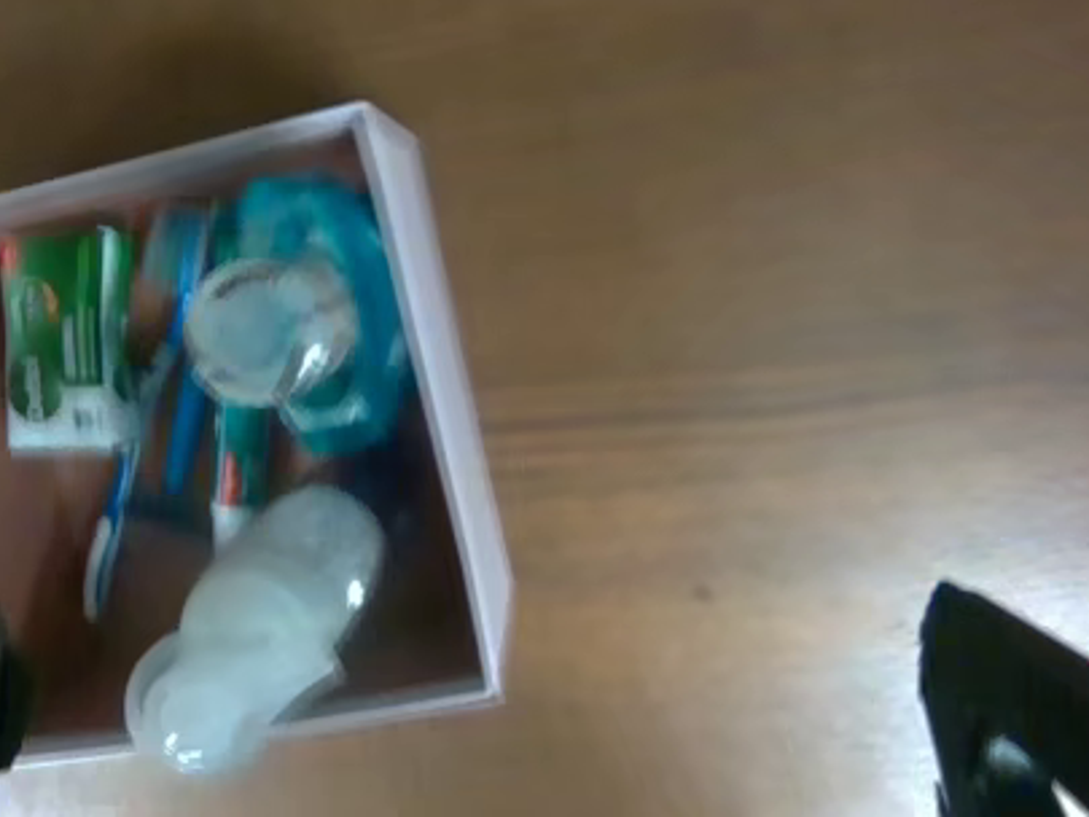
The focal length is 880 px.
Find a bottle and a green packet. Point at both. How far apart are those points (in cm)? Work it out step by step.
Bottle: pixel (246, 665), depth: about 24.7 cm
Green packet: pixel (60, 270), depth: about 34.1 cm
Offset in the image plane: about 15.1 cm
Depth offset = 34.1 - 24.7 = 9.4 cm
Total distance = sqrt(offset in the image plane^2 + depth offset^2) = sqrt(15.1^2 + 9.4^2) = 17.8 cm
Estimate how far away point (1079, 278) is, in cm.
32.3
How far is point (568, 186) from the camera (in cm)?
34.6
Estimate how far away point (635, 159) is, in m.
0.342
